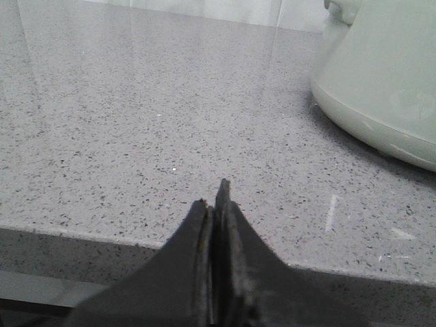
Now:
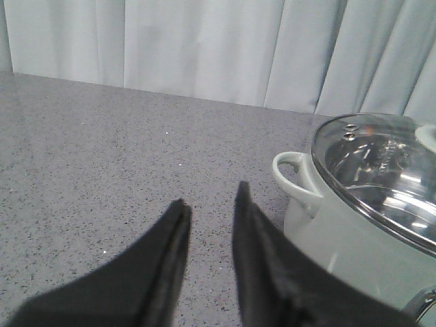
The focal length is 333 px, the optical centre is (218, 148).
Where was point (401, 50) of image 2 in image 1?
out of view
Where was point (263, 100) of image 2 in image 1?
[277, 18]
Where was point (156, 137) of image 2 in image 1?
[165, 37]
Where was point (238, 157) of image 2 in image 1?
[253, 54]
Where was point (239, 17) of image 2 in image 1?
out of view
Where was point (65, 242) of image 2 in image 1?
[73, 90]
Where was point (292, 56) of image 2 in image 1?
out of view
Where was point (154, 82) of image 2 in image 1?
[161, 0]
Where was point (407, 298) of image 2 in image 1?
out of view
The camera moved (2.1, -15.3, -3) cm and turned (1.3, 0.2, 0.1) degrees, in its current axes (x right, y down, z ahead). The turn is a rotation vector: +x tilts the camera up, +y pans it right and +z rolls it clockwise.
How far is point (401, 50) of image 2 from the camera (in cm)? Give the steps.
Match in image 1: out of view, so can't triangulate
Depth by eye ≈ 67.7 cm
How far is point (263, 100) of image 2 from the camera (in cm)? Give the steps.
Match in image 1: (277, 18)
Lens distortion: small
With the camera's turn undone = (277, 18) rotated by (-1.3, -0.2, -0.1) degrees = (275, 27)
Shift in y = 27 − 100 = -73 px
Pixels from centre = 27 − 148 = -121 px
Depth = (focal length × move down − pixels from centre × move ahead) / shift = (333 × (-15.3) − (-121) × (-3)) / (-73) = (-5094.9 − 363) / (-73) = -5457.9 / (-73) = 74.8 cm
